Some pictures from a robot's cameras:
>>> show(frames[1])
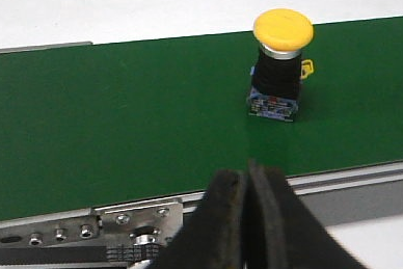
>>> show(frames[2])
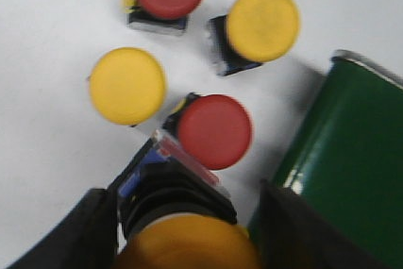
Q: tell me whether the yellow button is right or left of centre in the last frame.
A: left
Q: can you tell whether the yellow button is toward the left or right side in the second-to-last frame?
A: right
